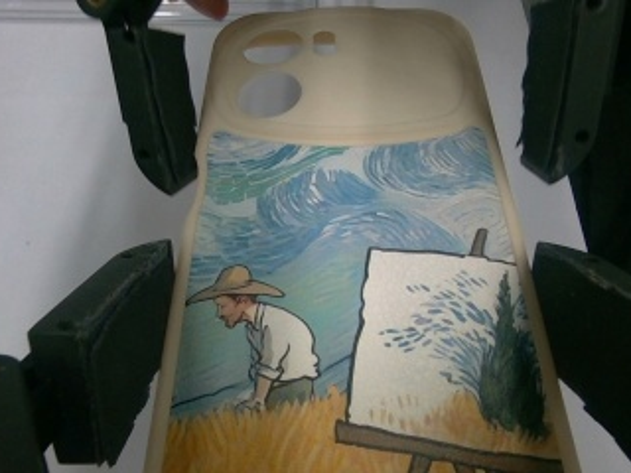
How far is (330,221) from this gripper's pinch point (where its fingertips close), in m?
0.03

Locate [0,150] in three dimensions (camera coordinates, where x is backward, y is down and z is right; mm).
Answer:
(-222, -45, -165)

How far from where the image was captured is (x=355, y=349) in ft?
0.26

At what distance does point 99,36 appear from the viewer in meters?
0.26

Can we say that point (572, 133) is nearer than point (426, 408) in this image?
No

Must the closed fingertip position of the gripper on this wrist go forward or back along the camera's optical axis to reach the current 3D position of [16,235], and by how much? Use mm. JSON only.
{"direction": "forward", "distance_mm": 89}

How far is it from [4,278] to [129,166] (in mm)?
77

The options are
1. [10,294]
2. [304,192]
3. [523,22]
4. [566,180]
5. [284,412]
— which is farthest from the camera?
[523,22]

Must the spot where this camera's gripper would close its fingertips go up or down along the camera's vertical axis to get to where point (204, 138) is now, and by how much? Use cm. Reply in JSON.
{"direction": "up", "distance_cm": 3.3}

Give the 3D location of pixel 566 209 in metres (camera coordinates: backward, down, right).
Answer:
(-0.210, -0.013, 0.124)

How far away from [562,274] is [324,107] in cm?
6.5

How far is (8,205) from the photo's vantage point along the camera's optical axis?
0.686 feet

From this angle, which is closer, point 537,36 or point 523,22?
point 537,36

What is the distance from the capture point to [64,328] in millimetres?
61

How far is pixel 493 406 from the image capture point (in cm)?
7.4

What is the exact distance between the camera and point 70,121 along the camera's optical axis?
9.04 inches

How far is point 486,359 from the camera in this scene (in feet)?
0.26

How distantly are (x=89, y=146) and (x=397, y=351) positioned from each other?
0.21 metres

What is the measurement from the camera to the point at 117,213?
20.7cm

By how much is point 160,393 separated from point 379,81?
8.9 centimetres

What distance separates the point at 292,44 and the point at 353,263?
7.4cm

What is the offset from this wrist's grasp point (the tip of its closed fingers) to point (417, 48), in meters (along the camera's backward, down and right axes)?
(-0.006, -0.060, 0.019)

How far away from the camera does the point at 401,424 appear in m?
0.07

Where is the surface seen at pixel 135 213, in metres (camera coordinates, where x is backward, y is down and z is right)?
(-0.207, -0.011, -0.088)

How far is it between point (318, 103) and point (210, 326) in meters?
0.06

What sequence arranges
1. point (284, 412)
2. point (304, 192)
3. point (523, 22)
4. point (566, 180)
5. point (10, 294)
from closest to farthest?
point (284, 412)
point (304, 192)
point (10, 294)
point (566, 180)
point (523, 22)

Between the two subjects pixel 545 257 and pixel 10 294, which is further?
pixel 10 294
